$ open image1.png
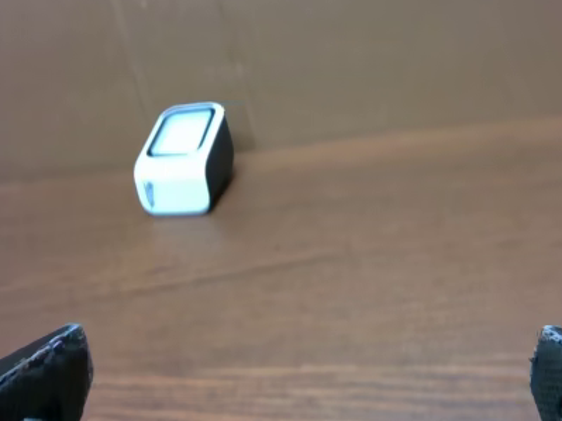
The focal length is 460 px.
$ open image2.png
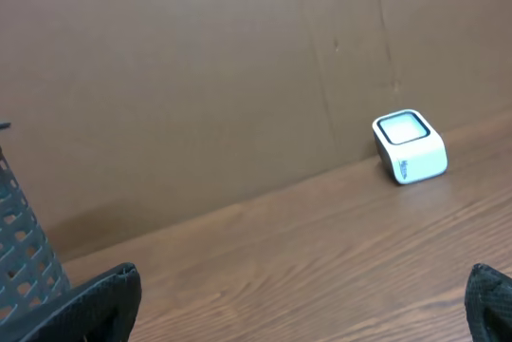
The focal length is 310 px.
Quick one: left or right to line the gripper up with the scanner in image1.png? Left
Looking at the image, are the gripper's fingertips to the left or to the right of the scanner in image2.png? Left
